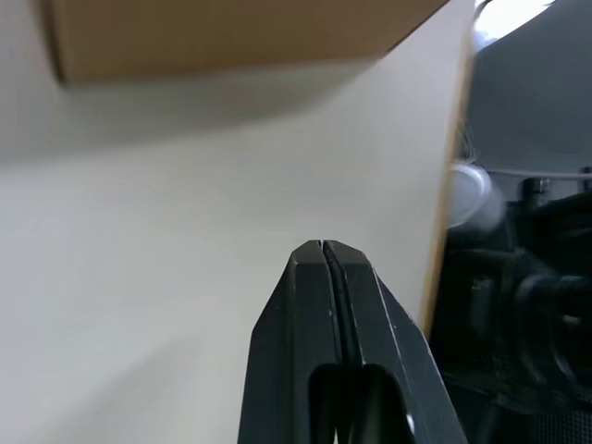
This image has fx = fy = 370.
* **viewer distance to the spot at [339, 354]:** 2.4 in.
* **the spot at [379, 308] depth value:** 2.6 in.
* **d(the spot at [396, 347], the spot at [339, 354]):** 0.4 in.
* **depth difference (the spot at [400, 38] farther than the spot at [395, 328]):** 4.8 in.
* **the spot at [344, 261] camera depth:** 3.0 in.
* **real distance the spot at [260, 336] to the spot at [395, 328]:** 0.9 in.
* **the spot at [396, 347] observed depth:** 2.4 in.
